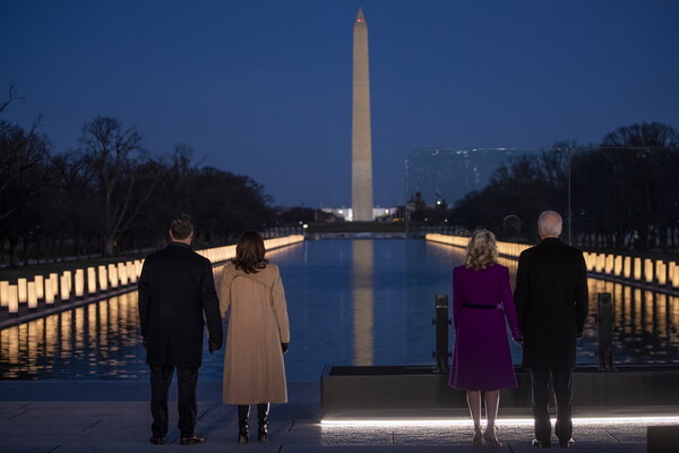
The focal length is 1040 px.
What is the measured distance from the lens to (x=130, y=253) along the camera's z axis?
65500mm

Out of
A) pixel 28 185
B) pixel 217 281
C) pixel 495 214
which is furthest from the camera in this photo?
pixel 28 185

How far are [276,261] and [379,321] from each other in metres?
27.9

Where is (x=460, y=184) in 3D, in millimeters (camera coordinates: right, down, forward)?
(1362, -480, 11750)

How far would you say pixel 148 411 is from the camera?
30.9ft

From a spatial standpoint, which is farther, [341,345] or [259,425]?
[341,345]

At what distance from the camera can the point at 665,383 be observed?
8.96 meters

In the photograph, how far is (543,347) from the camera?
24.9 ft

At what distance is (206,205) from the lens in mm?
73312

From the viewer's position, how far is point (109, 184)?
58.2 m

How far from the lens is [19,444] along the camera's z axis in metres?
7.57

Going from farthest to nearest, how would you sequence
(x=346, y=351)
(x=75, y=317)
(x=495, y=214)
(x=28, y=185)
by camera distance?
1. (x=28, y=185)
2. (x=75, y=317)
3. (x=346, y=351)
4. (x=495, y=214)

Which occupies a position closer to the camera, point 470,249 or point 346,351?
point 470,249

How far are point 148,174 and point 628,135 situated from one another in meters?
28.5

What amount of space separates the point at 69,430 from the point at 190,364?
1.48 m

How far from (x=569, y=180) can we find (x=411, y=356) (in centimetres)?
279

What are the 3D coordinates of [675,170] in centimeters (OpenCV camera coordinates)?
(414, -69, 1284)

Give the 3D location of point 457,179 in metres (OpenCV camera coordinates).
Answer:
(1.33, -0.53, 11.70)

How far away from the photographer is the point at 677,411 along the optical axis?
29.2 feet

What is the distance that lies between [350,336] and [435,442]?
9.89 meters

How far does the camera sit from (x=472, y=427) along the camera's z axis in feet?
28.3

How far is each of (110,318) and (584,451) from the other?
15811 mm

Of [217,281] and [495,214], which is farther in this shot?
[217,281]
